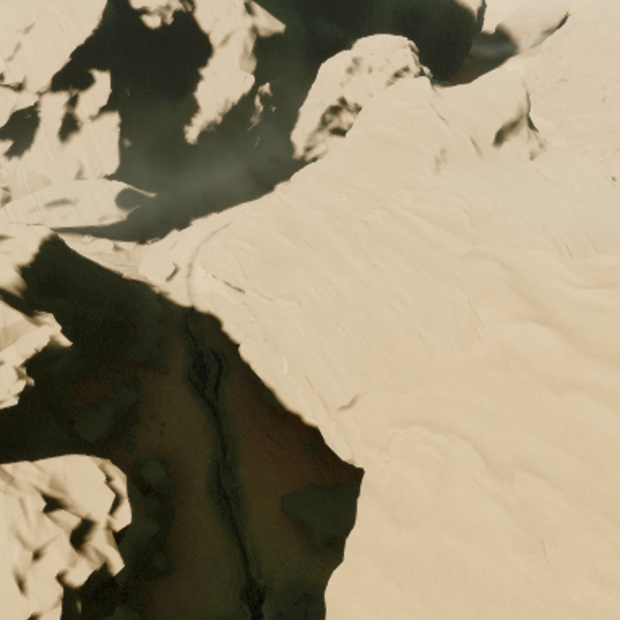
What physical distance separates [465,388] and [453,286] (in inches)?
789

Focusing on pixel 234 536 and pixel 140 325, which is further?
pixel 140 325

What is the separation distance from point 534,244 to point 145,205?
116 feet

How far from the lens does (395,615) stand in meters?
9.96

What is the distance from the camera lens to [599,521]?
8129 mm

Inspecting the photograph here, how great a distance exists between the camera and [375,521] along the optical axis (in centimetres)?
1196

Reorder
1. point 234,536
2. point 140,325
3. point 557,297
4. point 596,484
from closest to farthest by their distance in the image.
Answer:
point 596,484, point 557,297, point 234,536, point 140,325

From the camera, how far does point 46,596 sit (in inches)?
458

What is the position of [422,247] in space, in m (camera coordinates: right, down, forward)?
(6.79, -3.72, 33.25)

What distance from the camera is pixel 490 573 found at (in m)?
8.94

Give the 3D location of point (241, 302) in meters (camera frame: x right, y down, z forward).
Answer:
(-5.81, -0.47, 42.36)

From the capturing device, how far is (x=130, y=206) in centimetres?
4936

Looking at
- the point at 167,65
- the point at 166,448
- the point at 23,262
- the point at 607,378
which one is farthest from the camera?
the point at 167,65

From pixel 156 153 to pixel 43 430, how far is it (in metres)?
38.8

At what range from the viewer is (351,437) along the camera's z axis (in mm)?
30434

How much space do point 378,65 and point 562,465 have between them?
55.5m

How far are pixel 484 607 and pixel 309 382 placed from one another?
2229 centimetres

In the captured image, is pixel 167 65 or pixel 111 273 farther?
pixel 167 65

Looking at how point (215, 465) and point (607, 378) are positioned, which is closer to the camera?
point (607, 378)

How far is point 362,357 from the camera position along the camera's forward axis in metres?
31.2

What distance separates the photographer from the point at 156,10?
161 feet

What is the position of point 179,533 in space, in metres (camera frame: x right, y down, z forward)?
(-8.01, 13.64, 30.10)

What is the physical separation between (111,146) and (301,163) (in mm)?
20598
